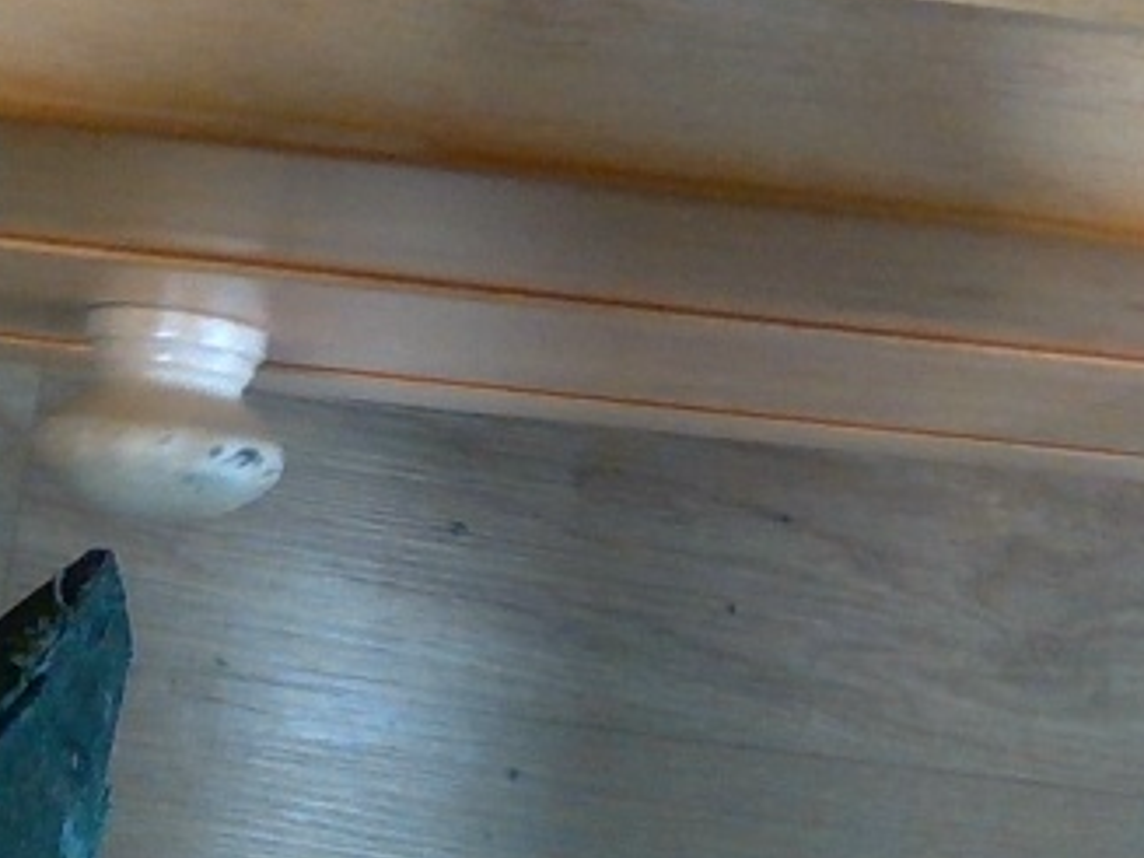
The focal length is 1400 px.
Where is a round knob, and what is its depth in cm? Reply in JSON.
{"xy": [162, 443], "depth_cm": 13.4}
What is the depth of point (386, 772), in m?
0.452
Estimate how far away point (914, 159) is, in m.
0.079
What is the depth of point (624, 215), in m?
0.086
